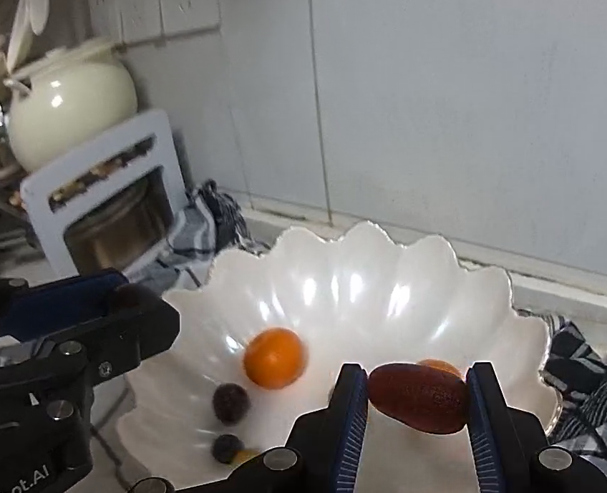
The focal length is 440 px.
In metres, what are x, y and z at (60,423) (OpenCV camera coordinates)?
(-0.058, 0.038, 0.085)

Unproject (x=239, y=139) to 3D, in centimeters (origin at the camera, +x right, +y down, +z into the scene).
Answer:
(-6.9, -10.9, 44.5)

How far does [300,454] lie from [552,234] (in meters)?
0.292

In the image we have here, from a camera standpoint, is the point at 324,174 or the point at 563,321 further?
the point at 324,174

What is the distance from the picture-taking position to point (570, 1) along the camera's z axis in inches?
8.07

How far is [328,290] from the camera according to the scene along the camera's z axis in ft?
1.213

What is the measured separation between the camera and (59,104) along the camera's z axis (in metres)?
0.376

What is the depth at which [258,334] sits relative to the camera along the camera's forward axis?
0.328 metres

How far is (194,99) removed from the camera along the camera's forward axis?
0.454 meters

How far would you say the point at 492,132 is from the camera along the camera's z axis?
0.287 m

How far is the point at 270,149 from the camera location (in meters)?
0.428

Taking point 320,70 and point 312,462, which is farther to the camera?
point 320,70

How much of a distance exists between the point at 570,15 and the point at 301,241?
0.887 ft

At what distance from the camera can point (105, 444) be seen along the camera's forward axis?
1.009 ft

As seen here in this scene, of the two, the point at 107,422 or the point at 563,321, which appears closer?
the point at 563,321

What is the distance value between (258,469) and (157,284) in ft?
1.259

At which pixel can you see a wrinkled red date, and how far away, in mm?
(419, 397), 113 mm

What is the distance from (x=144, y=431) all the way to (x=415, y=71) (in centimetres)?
30.7
